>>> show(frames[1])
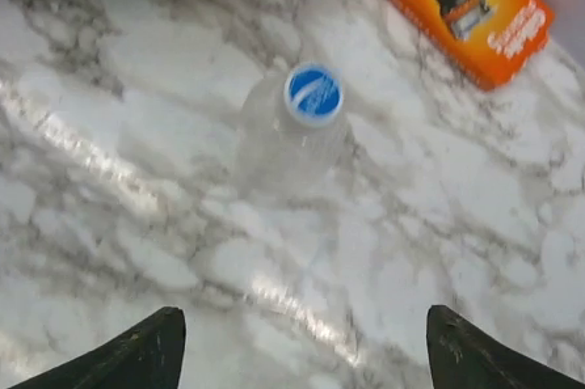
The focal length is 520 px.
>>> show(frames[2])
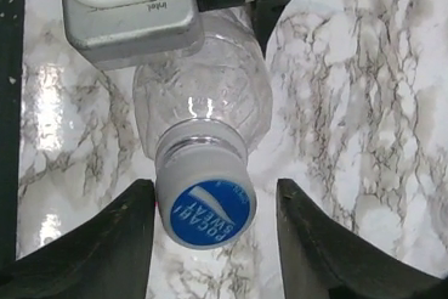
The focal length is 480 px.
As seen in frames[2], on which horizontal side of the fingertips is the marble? right
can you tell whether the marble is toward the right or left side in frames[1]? left
